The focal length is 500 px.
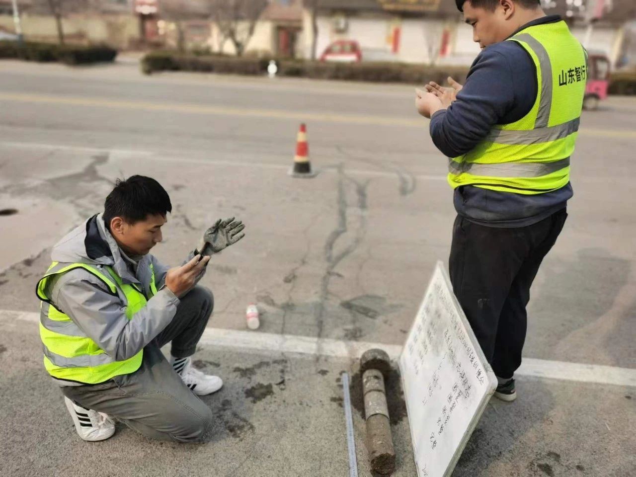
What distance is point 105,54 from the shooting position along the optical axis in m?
23.9

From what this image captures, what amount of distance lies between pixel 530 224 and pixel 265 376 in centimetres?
164

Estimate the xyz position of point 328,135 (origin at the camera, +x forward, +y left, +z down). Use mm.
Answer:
(9531, -192, -1938)

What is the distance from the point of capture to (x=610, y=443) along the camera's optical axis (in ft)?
8.27

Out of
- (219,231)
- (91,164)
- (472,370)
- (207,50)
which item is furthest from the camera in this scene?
(207,50)

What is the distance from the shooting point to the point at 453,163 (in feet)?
7.54

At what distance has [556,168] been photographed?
2.16 meters

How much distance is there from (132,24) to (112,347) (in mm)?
42959

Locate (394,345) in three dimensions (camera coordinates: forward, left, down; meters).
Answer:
(3.26, -0.50, 0.69)

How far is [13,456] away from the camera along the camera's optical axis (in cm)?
227

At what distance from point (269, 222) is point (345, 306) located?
5.91 feet

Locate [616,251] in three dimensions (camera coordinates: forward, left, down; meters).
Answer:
(4.95, -2.93, 0.12)

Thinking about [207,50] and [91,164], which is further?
[207,50]

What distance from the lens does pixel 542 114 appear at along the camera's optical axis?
2010 millimetres

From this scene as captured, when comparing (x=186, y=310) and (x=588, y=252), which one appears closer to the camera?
(x=186, y=310)

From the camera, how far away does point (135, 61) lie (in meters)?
27.5

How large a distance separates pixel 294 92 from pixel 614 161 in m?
9.92

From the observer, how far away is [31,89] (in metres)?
13.4

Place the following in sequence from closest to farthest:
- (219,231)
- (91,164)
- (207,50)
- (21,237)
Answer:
(219,231) → (21,237) → (91,164) → (207,50)

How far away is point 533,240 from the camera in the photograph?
226 centimetres

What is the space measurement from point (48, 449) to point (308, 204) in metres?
3.88

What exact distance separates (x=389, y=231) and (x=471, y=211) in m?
2.96

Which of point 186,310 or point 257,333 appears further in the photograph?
point 257,333
